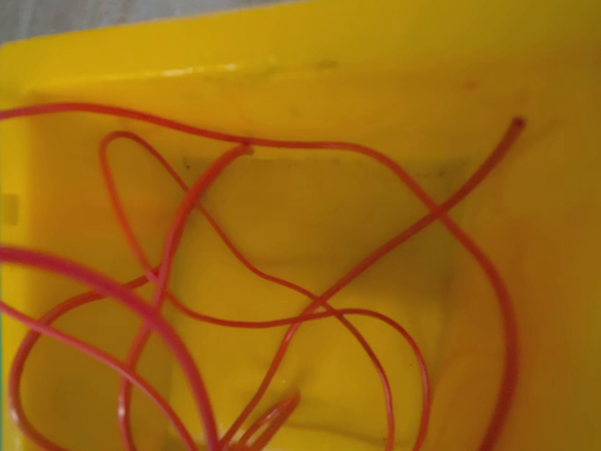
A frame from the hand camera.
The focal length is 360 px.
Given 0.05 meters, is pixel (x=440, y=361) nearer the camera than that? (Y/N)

N

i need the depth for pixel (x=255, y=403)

0.140 meters

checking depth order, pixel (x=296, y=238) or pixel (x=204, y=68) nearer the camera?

Pixel (x=204, y=68)

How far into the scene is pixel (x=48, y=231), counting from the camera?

0.078 meters

